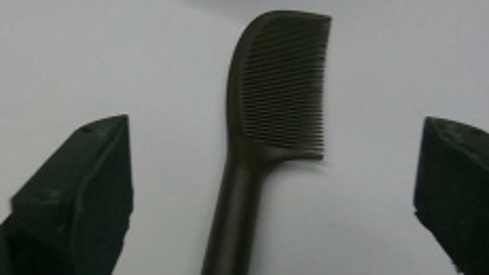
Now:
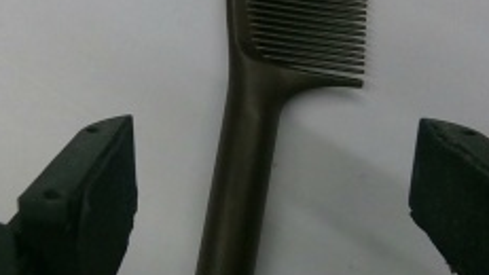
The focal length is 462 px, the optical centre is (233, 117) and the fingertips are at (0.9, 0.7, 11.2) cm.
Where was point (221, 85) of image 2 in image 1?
[219, 161]
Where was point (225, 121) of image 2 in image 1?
[223, 183]
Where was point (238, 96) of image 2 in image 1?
[233, 164]
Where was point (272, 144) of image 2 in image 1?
[257, 201]
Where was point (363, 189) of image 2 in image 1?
[331, 237]
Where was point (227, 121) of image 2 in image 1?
[224, 182]
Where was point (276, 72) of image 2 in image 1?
[261, 148]
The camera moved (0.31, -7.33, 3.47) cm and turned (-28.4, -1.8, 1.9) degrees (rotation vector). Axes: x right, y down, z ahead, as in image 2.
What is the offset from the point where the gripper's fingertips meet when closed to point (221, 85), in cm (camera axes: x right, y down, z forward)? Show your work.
In image 1: (219, 161)
Lens distortion: small
With the camera's turn undone = (219, 161) rotated by (28.4, 1.8, -1.9) degrees = (231, -78)
Shift in y = -78 − 85 = -163 px
Pixels from centre = -78 − 117 = -195 px
Depth = (focal length × move down − pixels from centre × move ahead) ÷ shift = (462 × (-7.33) − (-195) × 3.47) ÷ (-163) = (-3386.46 − (-676.65)) ÷ (-163) = -2709.81 ÷ (-163) = 16.6 cm
Right of the camera = (x − centre x) × depth ÷ focal length = (221 − 233) × 16.6 ÷ 462 = -0.4 cm
Down from the camera = (y − centre y) × depth ÷ focal length = (85 − 117) × 16.6 ÷ 462 = -1.1 cm
From the fingertips = (right, down, depth) − fingertips = (-0.4, -1.1, 16.6) − (0.9, 0.7, 11.2) = (-1.3, -1.8, 5.4) cm
Between the fingers? no
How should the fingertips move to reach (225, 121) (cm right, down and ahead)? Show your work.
In image 1: (223, 183)
Lens distortion: small
With the camera's turn undone = (223, 183) rotated by (28.4, 1.8, -1.9) degrees = (236, -54)
Shift in y = -54 − 121 = -175 px
Pixels from centre = -54 − 117 = -171 px
Depth = (focal length × move down − pixels from centre × move ahead) ÷ shift = (462 × (-7.33) − (-171) × 3.47) ÷ (-175) = (-3386.46 − (-593.37)) ÷ (-175) = -2793.09 ÷ (-175) = 16.0 cm
Right of the camera = (x − centre x) × depth ÷ focal length = (225 − 233) × 16.0 ÷ 462 = -0.3 cm
Down from the camera = (y − centre y) × depth ÷ focal length = (121 − 117) × 16.0 ÷ 462 = 0.1 cm
From the fingertips = (right, down, depth) − fingertips = (-0.3, 0.1, 16.0) − (0.9, 0.7, 11.2) = (-1.2, -0.6, 4.8) cm
Between the fingers? no
